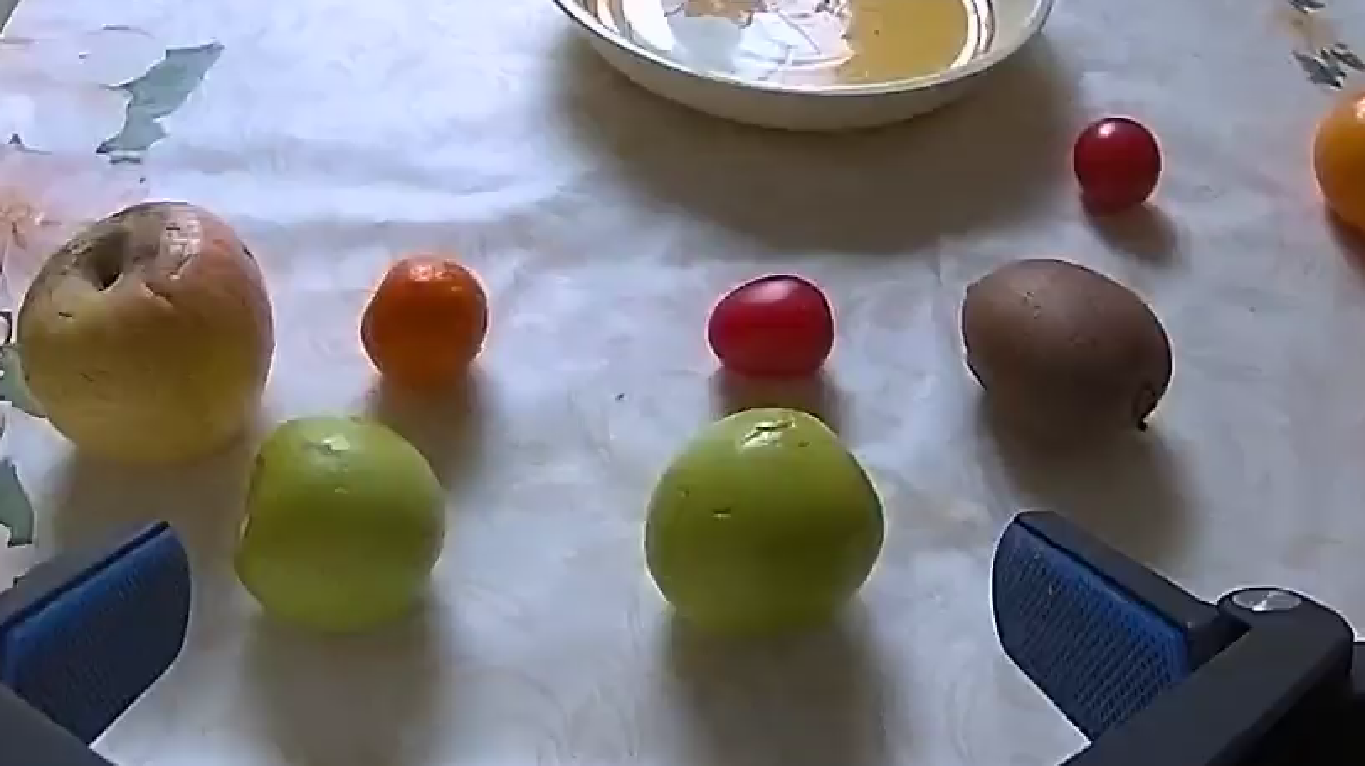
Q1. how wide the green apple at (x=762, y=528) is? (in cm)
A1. The width of the green apple at (x=762, y=528) is 5.3 centimetres.

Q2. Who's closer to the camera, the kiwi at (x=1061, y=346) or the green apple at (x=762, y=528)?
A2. Of the green apple at (x=762, y=528) and the kiwi at (x=1061, y=346), the one nearer the lens is the green apple.

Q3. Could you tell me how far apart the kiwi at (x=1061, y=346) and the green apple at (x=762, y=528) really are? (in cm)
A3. Measured in 3D, the distance from the kiwi at (x=1061, y=346) to the green apple at (x=762, y=528) is 10.1 centimetres.

